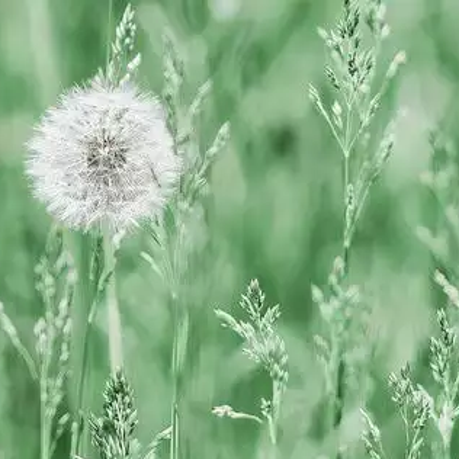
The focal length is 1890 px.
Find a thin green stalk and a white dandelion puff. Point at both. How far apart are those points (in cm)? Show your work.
Thin green stalk: at (342, 347), depth ~ 54.6 cm
White dandelion puff: at (103, 157), depth ~ 55.2 cm
Difference in the image plane ~ 8.8 cm
Depth difference = 55.2 - 54.6 = 0.6 cm
Distance = sqrt(difference in the image plane**2 + depth difference**2) = sqrt(8.8**2 + 0.6**2) = 8.8 cm
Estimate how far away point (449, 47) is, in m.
0.718
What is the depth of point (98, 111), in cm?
55.0
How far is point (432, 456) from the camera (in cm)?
59.6
